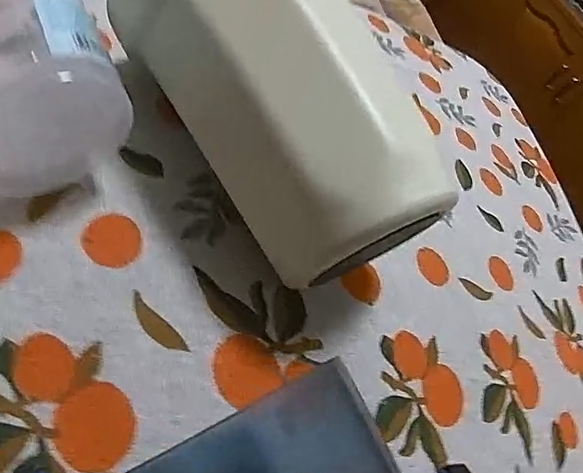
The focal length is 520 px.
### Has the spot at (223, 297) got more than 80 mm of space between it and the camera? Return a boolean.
true

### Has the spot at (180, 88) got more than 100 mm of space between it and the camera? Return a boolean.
true

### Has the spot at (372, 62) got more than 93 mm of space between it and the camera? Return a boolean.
true

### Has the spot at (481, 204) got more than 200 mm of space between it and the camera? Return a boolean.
true

